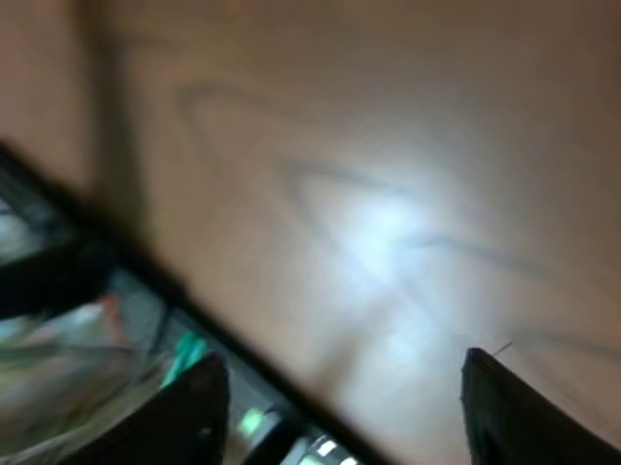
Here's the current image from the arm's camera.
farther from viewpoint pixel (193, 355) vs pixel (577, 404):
Pixel (193, 355)
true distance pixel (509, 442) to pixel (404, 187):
21.3 cm
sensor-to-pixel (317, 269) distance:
32.1 cm
